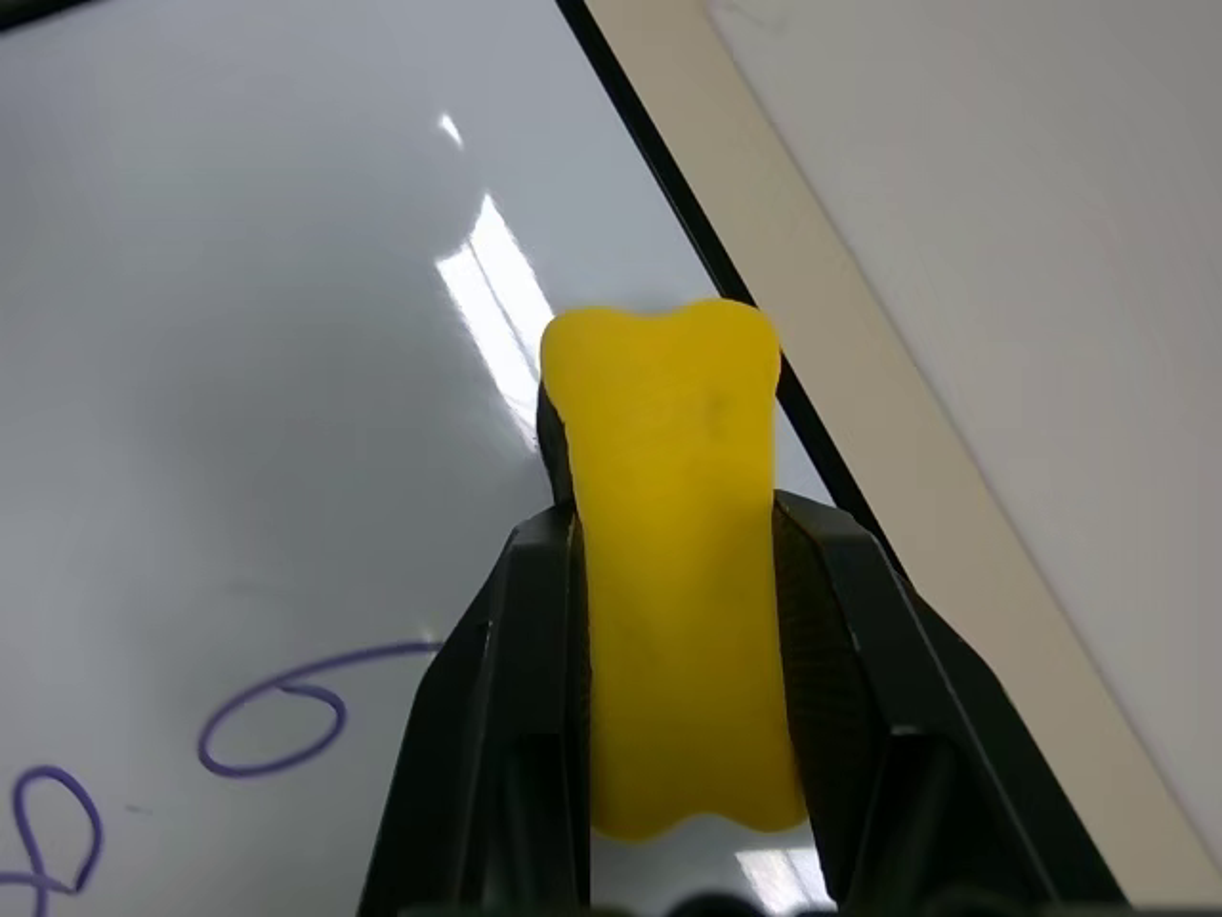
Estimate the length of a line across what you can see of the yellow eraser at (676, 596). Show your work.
Actual size ≈ 6.1 cm
Endpoints: (657, 313), (692, 817)
Apparent size = √((692 - 657)² + (817 - 313)²) = 505 px
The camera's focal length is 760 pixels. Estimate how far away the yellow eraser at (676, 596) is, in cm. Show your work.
Distance = focal length · actual size / apparent size = 760 · 6.1 / 505 = 9.2 cm
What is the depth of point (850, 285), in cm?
12.7
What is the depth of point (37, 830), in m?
0.11
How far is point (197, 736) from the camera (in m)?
0.11
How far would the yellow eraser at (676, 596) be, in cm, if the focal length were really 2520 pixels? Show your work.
Distance = focal length · actual size / apparent size = 2520 · 6.1 / 505 = 30.4 cm
